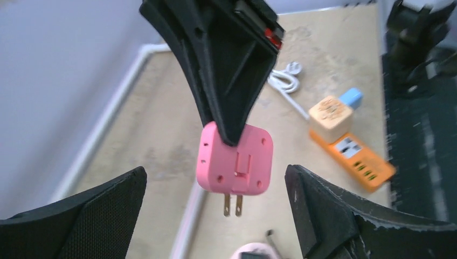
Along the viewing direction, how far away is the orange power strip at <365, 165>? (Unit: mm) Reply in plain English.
The camera is separated from the orange power strip at <365, 165> by 391 millimetres.
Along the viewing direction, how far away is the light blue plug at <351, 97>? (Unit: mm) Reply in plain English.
The camera is separated from the light blue plug at <351, 97> by 412 millimetres.
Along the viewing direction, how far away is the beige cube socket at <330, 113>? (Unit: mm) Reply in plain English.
The camera is separated from the beige cube socket at <330, 113> by 396 millimetres.
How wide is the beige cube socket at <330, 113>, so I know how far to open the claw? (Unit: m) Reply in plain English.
The beige cube socket at <330, 113> is roughly 0.077 metres across.
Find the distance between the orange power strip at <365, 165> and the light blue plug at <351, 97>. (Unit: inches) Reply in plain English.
The 3D distance between the orange power strip at <365, 165> and the light blue plug at <351, 97> comes to 4.8 inches.
